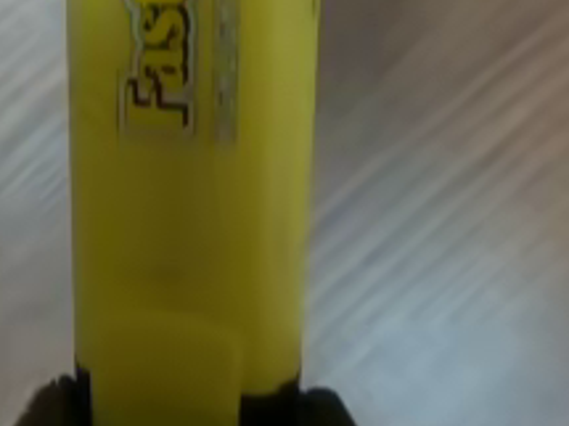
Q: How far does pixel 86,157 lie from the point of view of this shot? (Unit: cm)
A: 8.2
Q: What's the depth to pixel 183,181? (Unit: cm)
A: 8.1
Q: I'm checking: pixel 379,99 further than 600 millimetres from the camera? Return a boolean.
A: False
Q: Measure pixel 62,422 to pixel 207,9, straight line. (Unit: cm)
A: 4.2
